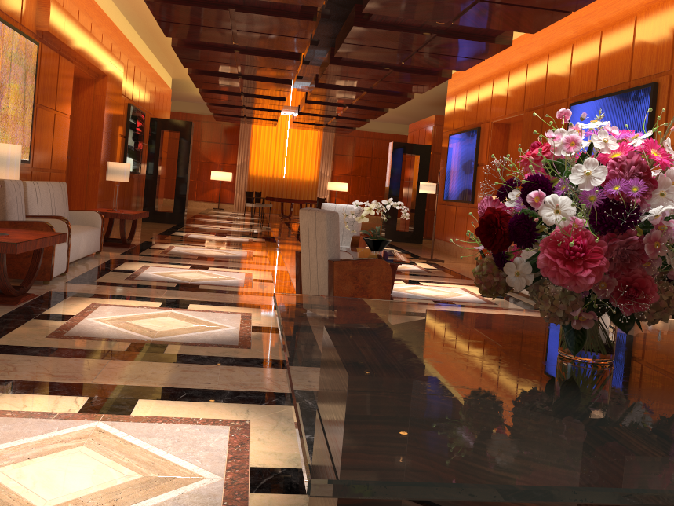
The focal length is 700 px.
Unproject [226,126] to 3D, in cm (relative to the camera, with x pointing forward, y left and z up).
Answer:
(2800, 448, 510)

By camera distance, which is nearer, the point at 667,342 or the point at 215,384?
the point at 667,342

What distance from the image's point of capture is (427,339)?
6.25 feet

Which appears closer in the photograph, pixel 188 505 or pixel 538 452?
pixel 538 452

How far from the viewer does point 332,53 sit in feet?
38.4

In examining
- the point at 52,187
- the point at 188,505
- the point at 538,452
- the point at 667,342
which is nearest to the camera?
the point at 538,452

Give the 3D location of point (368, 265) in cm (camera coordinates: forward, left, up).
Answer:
(571, -26, -10)

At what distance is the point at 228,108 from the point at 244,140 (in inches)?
308

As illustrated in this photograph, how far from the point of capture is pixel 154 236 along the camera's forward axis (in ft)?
42.3

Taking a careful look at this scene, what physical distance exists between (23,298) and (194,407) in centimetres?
291

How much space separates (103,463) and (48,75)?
7.46m

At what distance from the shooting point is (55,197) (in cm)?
860

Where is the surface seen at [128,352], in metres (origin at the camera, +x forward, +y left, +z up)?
(4.46, 1.31, -0.62)

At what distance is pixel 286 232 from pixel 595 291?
51.7 feet

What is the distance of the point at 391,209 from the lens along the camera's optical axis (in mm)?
17382

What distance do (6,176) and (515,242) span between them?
4.91 metres

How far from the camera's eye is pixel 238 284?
7833mm

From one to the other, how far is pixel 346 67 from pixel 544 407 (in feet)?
36.3

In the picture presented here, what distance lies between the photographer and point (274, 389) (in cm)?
393

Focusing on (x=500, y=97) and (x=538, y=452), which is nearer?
(x=538, y=452)

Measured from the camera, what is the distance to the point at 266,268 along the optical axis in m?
9.54

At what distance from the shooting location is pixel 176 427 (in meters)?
3.22

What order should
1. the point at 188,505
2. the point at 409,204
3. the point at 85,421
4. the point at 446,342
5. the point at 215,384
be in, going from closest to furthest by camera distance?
the point at 446,342 < the point at 188,505 < the point at 85,421 < the point at 215,384 < the point at 409,204
